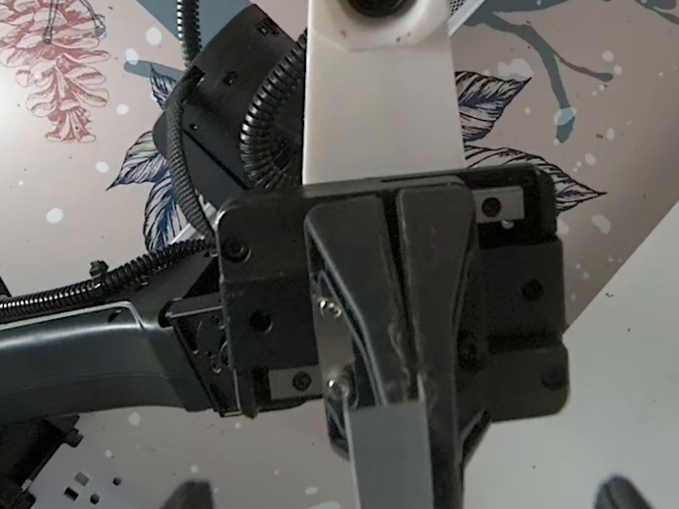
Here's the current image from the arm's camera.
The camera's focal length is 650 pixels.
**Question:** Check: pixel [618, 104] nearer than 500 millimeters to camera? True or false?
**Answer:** false

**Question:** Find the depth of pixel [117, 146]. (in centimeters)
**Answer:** 73.3 centimeters

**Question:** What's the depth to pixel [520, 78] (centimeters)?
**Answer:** 74.1 centimeters

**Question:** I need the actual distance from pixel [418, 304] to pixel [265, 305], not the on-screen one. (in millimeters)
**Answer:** 64 millimeters

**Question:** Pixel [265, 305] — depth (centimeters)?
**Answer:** 19.6 centimeters

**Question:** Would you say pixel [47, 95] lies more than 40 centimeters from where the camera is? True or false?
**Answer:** true

